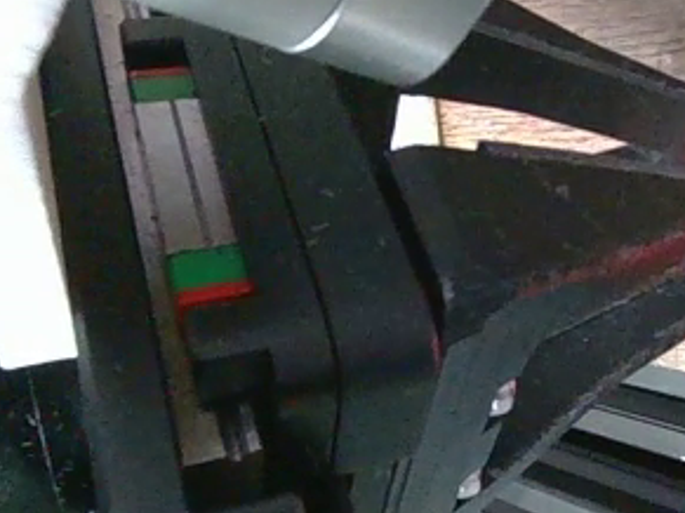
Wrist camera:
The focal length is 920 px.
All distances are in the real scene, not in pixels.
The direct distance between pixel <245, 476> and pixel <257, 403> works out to 0.6 cm.
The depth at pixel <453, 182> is 8.7 cm.
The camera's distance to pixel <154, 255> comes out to 8.1 cm.
